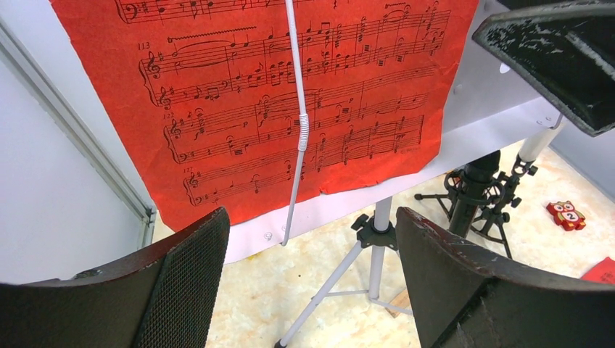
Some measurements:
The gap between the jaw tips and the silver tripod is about 30cm.
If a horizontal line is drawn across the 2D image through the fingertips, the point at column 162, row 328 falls below it.
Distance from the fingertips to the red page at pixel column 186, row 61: 9cm.
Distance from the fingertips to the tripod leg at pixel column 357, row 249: 31cm.
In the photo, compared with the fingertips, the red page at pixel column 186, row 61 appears higher.
